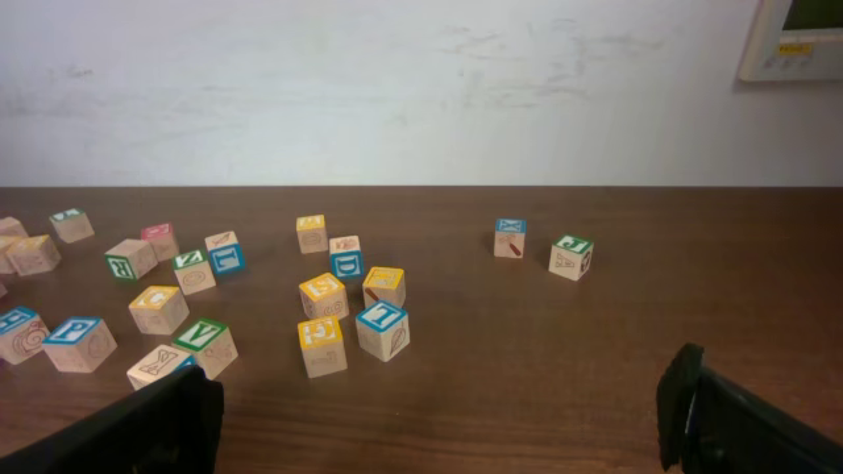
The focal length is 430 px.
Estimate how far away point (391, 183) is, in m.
0.636
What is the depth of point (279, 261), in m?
0.465
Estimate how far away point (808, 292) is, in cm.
38.3
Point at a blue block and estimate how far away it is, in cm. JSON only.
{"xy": [227, 258], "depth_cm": 44.3}
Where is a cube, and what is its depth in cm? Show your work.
Pixel: (382, 320)
Opposite edges: (361, 347), (405, 311)
Apparent span = sqrt((405 - 361)^2 + (347 - 311)^2) = 57 px
Physical span: about 4.6 cm
Distance from the camera = focal length * physical span / apparent span = 430 * 4.6 / 57 = 34.7 cm
